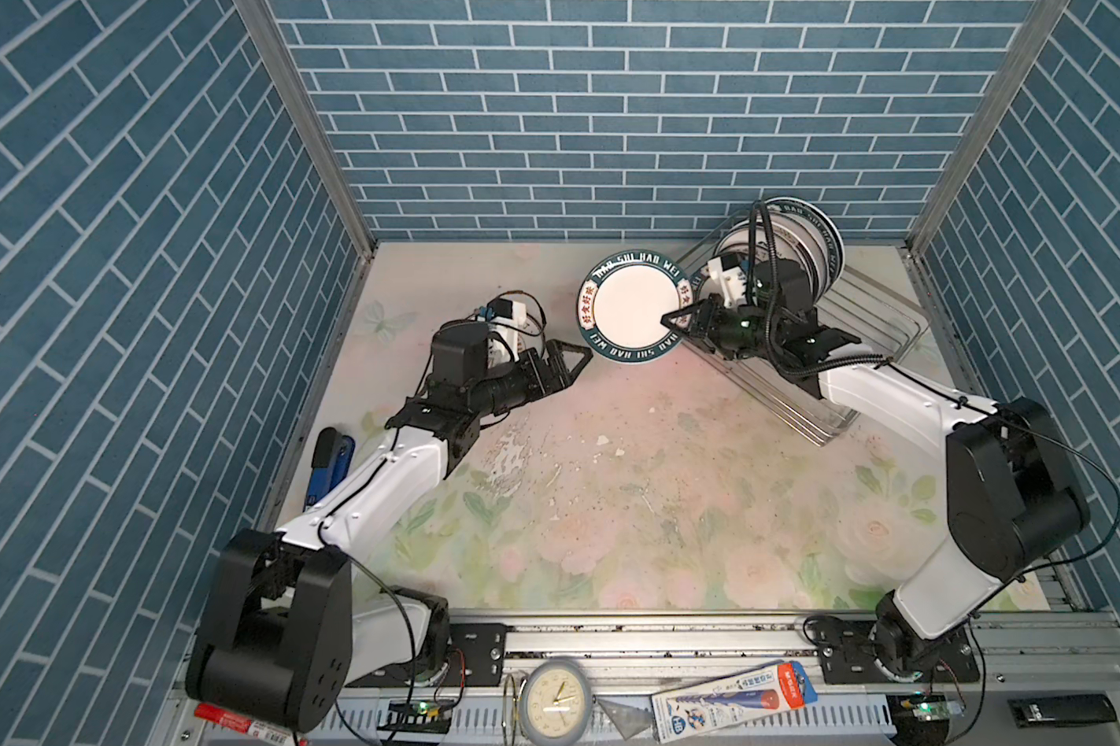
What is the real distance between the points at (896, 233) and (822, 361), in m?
0.76
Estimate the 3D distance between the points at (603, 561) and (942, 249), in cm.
91.6
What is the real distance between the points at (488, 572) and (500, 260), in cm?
62.0
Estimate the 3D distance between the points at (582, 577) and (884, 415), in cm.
48.4
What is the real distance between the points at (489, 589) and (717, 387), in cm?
47.7
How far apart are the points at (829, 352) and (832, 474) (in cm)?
36.1
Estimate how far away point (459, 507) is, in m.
0.88
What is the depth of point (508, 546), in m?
0.84
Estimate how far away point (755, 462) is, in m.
0.93
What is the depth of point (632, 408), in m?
0.99
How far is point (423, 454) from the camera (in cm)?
57.3
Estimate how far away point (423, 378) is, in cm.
67.9
